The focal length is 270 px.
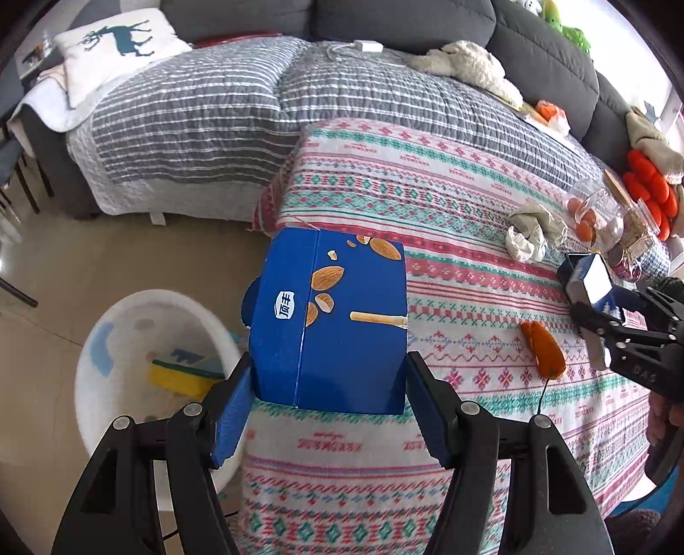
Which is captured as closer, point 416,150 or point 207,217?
point 416,150

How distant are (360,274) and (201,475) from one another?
0.346ft

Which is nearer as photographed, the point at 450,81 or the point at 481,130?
the point at 481,130

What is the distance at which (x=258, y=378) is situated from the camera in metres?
0.10

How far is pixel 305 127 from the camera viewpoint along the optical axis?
33.8cm

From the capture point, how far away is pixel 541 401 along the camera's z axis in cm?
17.8

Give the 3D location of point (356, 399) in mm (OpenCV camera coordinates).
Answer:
(6, 51, 103)

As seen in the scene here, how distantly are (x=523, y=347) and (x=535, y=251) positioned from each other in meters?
0.12

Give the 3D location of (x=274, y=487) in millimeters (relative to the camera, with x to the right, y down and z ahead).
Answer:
(-43, 135, 127)

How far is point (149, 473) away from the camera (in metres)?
0.05

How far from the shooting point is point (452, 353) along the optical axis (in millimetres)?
191

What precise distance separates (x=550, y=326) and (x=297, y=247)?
278 mm

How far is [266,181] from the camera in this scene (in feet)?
1.45

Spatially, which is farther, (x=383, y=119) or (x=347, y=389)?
(x=383, y=119)

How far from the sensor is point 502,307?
222mm

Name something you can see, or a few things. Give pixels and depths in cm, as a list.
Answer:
- white round bin [126, 342]: 20.1 cm
- blue cardboard almond-biscuit box [331, 319]: 11.6 cm

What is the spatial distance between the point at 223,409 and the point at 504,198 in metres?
0.40

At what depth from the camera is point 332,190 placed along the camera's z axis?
26.1cm
